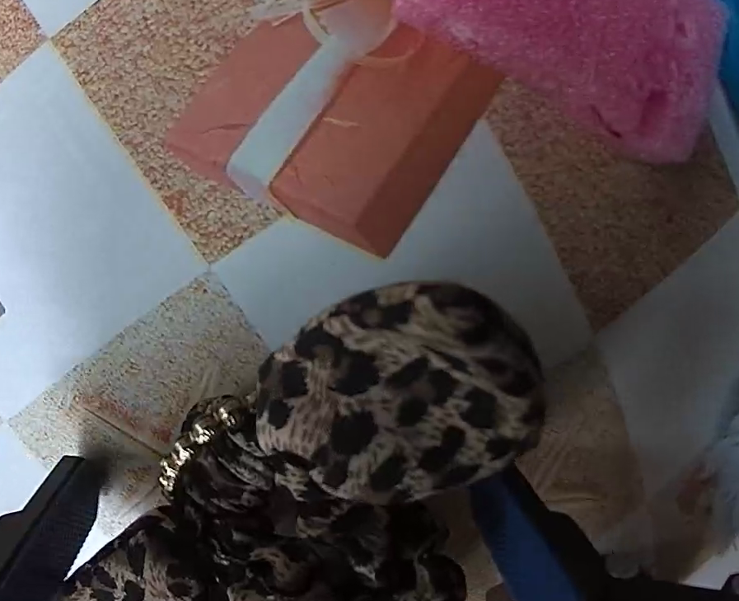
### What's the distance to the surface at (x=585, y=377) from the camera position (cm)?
About 12.1 centimetres

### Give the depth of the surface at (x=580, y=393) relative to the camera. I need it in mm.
About 121 millimetres

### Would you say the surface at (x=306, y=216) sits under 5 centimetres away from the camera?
No

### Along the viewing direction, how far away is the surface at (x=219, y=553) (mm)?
About 88 millimetres

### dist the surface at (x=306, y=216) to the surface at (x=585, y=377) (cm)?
About 8.0 centimetres

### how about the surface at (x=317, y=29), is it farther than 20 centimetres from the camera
No

